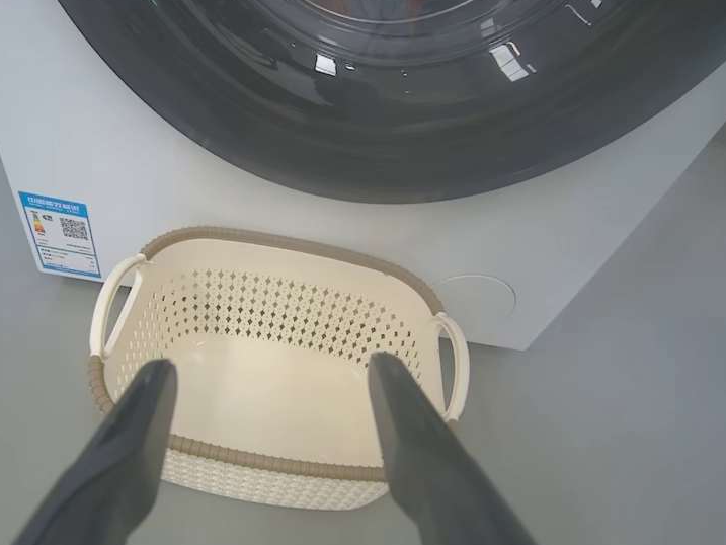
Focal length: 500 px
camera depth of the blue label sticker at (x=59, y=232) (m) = 0.451
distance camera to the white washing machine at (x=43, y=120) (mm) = 363
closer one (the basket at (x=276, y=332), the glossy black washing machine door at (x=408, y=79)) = glossy black washing machine door
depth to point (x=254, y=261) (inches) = 18.5
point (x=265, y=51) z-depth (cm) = 32.5
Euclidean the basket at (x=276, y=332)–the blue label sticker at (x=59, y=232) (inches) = 9.6
